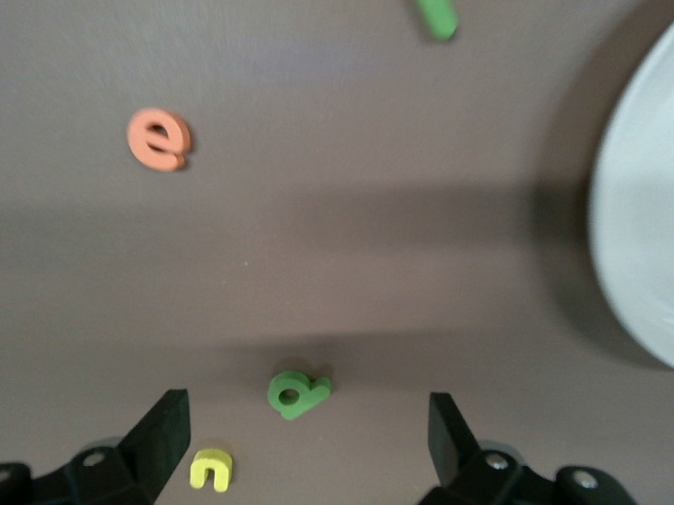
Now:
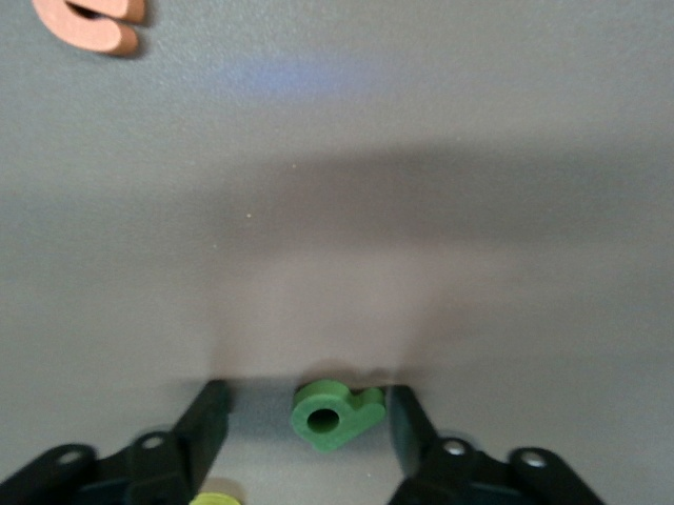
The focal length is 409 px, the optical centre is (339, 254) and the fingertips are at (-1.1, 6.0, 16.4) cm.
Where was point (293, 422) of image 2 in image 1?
[268, 397]
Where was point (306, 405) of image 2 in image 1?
[278, 386]
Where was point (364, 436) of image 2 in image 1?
[316, 408]
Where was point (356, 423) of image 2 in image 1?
[310, 399]
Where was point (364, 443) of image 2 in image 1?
[316, 413]
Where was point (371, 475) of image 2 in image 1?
[322, 438]
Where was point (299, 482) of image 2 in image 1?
[272, 441]
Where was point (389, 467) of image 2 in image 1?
[333, 432]
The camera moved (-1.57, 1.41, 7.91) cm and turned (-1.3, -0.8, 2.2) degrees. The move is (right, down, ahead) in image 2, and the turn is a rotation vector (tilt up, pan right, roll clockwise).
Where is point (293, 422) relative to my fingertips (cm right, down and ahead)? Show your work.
Same point in image 1: (268, 397)
Lens distortion: small
Corrected for the turn = (268, 397) rotated by (1.3, 0.8, -2.2) degrees = (280, 389)
Shift in y = 389 - 422 = -33 px
Pixels from centre = 389 - 254 = 135 px
Depth = (focal length × move down - pixels from centre × move ahead) / shift = (409 × 1.41 - 135 × 7.91) / (-33) = (576.69 - 1067.85) / (-33) = -491.16 / (-33) = 14.9 cm
Right of the camera = (x - centre x) × depth / focal length = (293 - 339) × 14.9 / 409 = -1.7 cm
Down from the camera = (y - centre y) × depth / focal length = (422 - 254) × 14.9 / 409 = 6.1 cm
From the fingertips = (right, down, depth) - fingertips = (-1.7, 6.1, 14.9) - (-1.1, 6.0, 16.4) = (-0.6, 0.1, -1.5) cm
If I closed now, would that point be between the fingertips? yes
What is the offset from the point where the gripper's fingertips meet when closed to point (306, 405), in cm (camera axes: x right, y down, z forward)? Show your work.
Same point in image 1: (278, 386)
Lens distortion: small
Corrected for the turn = (278, 386) rotated by (1.3, 0.8, -2.2) degrees = (289, 378)
Shift in y = 378 - 405 = -27 px
Pixels from centre = 378 - 254 = 124 px
Depth = (focal length × move down - pixels from centre × move ahead) / shift = (409 × 1.41 - 124 × 7.91) / (-27) = (576.69 - 980.84) / (-27) = -404.15 / (-27) = 15.0 cm
Right of the camera = (x - centre x) × depth / focal length = (306 - 339) × 15.0 / 409 = -1.2 cm
Down from the camera = (y - centre y) × depth / focal length = (405 - 254) × 15.0 / 409 = 5.5 cm
From the fingertips = (right, down, depth) - fingertips = (-1.2, 5.5, 15.0) - (-1.1, 6.0, 16.4) = (-0.1, -0.5, -1.4) cm
If I closed now, would that point be between the fingertips? yes
